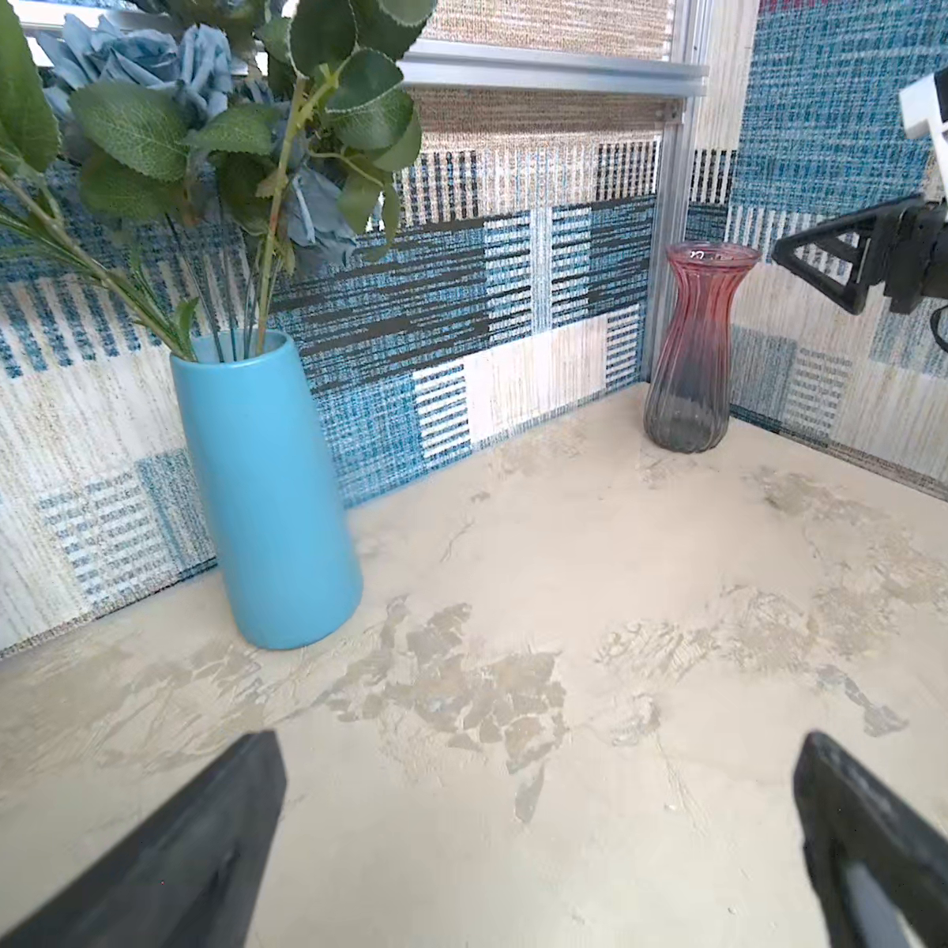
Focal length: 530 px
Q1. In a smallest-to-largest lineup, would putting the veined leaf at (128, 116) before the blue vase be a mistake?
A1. no

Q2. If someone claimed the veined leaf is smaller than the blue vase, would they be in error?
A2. no

